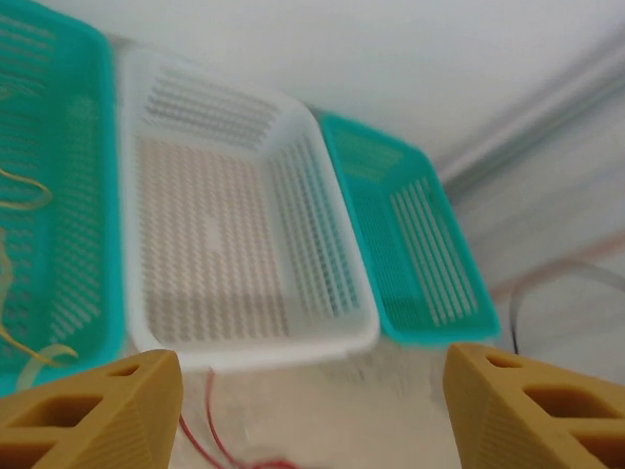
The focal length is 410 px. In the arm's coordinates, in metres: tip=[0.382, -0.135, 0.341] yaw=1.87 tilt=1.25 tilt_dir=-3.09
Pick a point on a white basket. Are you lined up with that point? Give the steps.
White basket: at (245, 271)
Where the gripper would land if it went straight down: below the picture
Offset right in the picture ~ 0.132 m
Offset up in the picture ~ 0.239 m
Picture right, in the arm's axes = (cos(yaw), sin(yaw)) = (cos(1.87), sin(1.87)) = (-0.295, 0.956)
Picture up, in the arm's axes = (-sin(yaw), cos(yaw)) = (-0.956, -0.295)
Move = offset right * picture right + offset up * picture up = 0.132 * (-0.295, 0.956) + 0.239 * (-0.956, -0.295) = (-0.267, 0.056) m
Target = tip + move = (0.382, -0.135) + (-0.267, 0.056) = (0.115, -0.079) m
Length of the move = sqrt((-0.267)**2 + 0.056**2) = 0.273 m
Lined up (within 0.02 m)? 0.273 >= 0.02, so no
